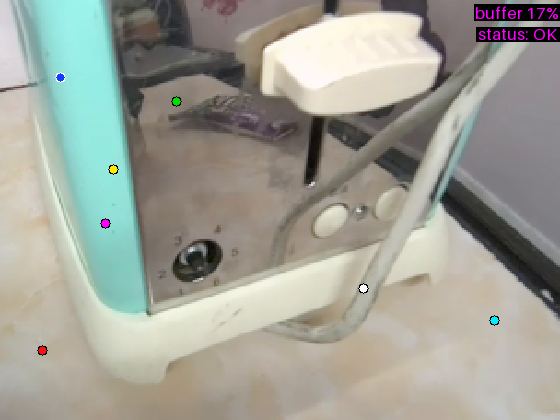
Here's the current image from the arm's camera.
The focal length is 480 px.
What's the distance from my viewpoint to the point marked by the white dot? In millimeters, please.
202 mm
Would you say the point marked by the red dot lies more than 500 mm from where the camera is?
no
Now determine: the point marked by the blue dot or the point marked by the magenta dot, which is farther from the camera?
the point marked by the magenta dot
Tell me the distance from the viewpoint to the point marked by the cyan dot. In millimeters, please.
262 mm
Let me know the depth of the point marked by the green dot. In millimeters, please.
136 mm
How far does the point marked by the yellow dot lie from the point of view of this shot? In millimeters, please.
138 mm
